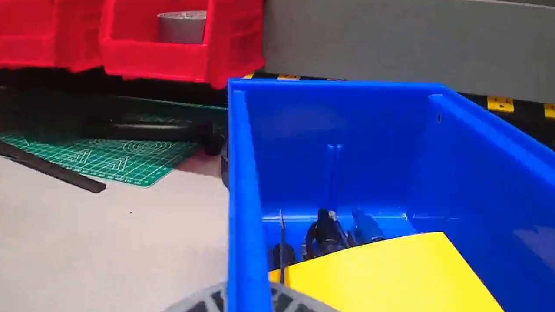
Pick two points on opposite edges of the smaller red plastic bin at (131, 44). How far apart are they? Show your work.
Physical size: about 14.8 cm
Edge pixels: (100, 34), (262, 37)
Size in the image = sqrt((262 - 100)^2 + (37 - 34)^2) = 162 px
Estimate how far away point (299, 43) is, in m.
0.412
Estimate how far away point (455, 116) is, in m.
0.192
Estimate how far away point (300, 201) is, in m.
0.224
